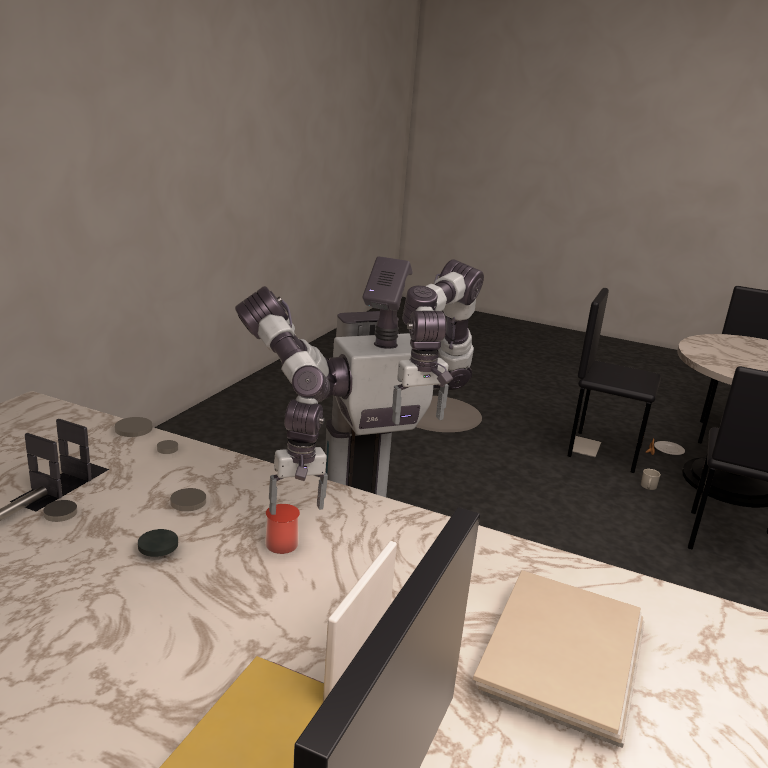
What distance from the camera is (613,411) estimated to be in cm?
497.4

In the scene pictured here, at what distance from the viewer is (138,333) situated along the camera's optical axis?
154.71 inches

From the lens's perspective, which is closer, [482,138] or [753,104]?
[753,104]

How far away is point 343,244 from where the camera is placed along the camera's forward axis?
19.563 feet

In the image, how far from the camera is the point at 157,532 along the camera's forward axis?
1.715 metres

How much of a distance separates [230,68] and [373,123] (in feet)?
6.630

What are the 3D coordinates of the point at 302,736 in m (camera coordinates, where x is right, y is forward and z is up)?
(-0.064, 0.575, -0.277)

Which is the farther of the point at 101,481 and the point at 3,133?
the point at 3,133

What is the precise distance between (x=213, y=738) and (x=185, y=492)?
81.5cm

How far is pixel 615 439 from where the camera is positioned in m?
4.562

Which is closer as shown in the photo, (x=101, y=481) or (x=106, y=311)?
(x=101, y=481)

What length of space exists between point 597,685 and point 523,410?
359.6 centimetres

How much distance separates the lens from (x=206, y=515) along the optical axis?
1.843 metres

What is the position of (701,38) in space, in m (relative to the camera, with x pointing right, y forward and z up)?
(2.412, 5.550, 2.624)

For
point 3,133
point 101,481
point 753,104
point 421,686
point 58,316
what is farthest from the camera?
point 753,104

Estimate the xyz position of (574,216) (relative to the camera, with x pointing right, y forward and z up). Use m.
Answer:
(1.654, 6.344, 1.454)

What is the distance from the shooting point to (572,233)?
6.397m

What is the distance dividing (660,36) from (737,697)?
219.22 inches

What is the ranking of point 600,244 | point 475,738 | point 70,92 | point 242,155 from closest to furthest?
point 475,738
point 70,92
point 242,155
point 600,244

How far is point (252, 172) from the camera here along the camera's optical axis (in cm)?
456.8

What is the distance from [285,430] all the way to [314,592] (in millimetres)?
2766

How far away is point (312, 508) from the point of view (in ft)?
6.267

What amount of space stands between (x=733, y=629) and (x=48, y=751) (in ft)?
4.491
